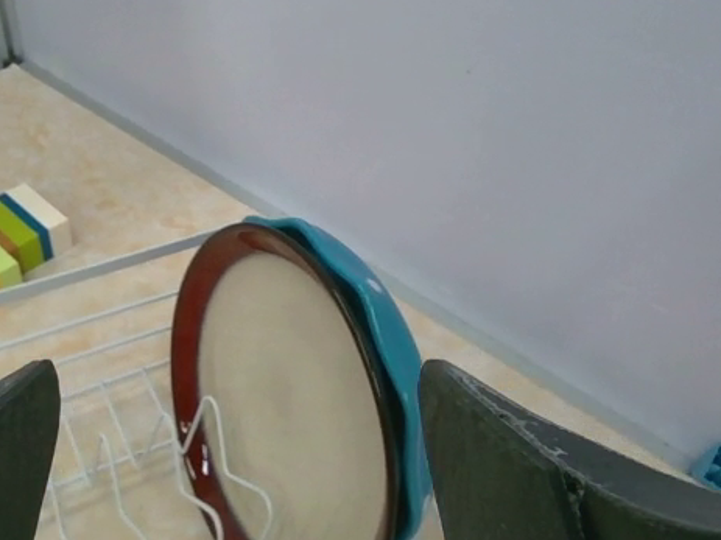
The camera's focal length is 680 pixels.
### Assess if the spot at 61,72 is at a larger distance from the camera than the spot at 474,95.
Yes.

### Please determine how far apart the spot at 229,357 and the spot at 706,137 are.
30.6 cm.

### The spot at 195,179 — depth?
63.6 cm.

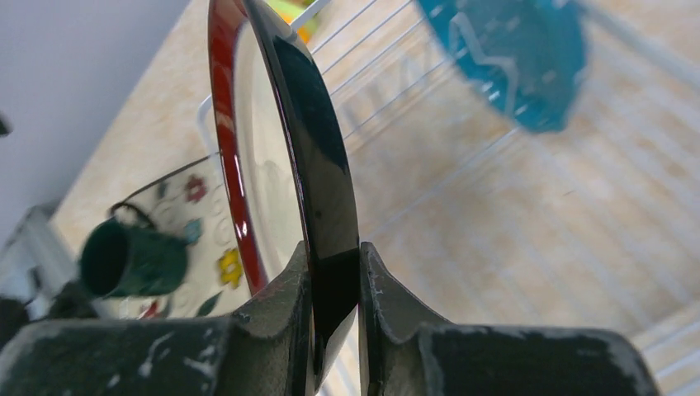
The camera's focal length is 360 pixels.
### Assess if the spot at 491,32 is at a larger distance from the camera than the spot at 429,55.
No.

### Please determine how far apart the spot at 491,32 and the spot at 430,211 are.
16.8 cm.

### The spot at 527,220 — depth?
32.2 cm.

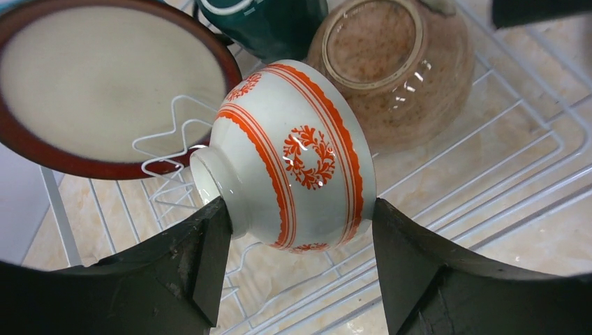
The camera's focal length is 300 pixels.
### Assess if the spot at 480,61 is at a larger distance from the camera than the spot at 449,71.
Yes.

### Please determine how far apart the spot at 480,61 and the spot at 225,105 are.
21.9 cm.

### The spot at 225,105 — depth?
14.7 cm.

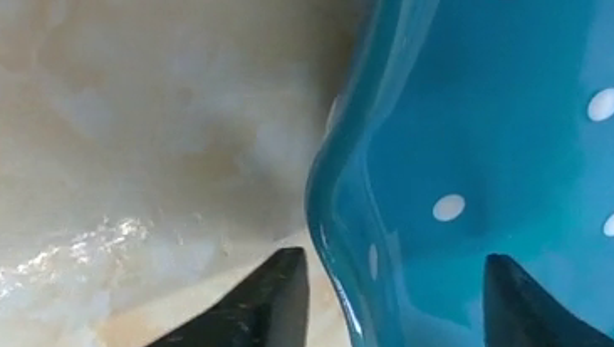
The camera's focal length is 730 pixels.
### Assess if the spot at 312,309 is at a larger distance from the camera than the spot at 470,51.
Yes.

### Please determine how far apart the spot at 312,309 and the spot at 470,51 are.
8.7 cm.

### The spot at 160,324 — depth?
16.1 cm.

